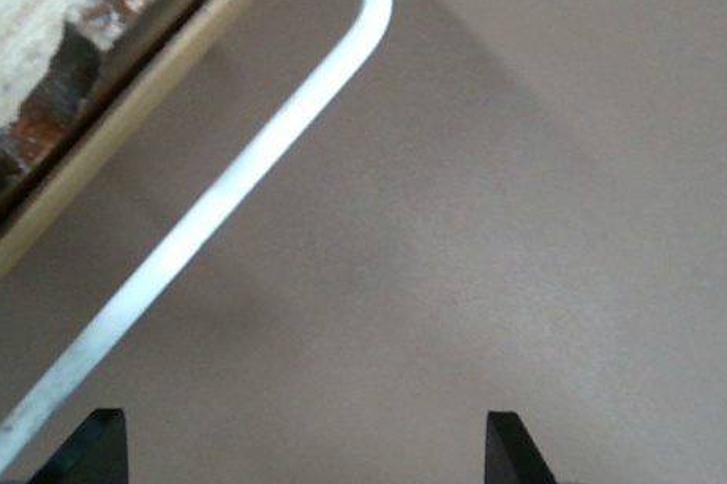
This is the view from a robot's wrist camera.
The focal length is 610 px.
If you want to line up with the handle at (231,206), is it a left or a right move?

Left.

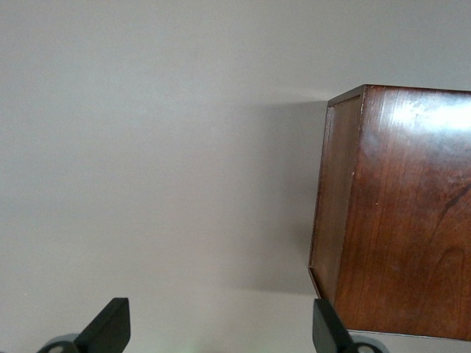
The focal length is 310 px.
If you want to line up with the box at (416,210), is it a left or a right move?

Right.

